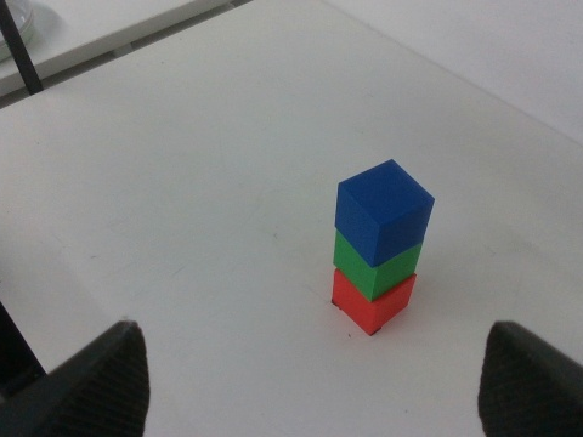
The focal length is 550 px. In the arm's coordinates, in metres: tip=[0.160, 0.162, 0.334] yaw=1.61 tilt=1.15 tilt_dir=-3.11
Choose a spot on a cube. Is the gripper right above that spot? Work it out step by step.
Cube: pixel (384, 202)
Going straight down, the gripper lands: below the image
Gap right in the image ≈ 0.064 m
Gap up in the image ≈ 0.220 m
Image right, in the arm's axes = (cos(yaw), sin(yaw)) = (cos(1.61), sin(1.61)) = (-0.039, 0.999)
Image up, in the arm's axes = (-sin(yaw), cos(yaw)) = (-0.999, -0.039)
Move = gap right × image right + gap up × image up = 0.064 × (-0.039, 0.999) + 0.220 × (-0.999, -0.039) = (-0.222, 0.055) m
Goal = tip + move = (0.160, 0.162) + (-0.222, 0.055) = (-0.062, 0.217) m
Length of the move = √((-0.222)² + 0.055²) = 0.229 m
Lined up (within 0.02 m)? 0.229 ≥ 0.02, so no
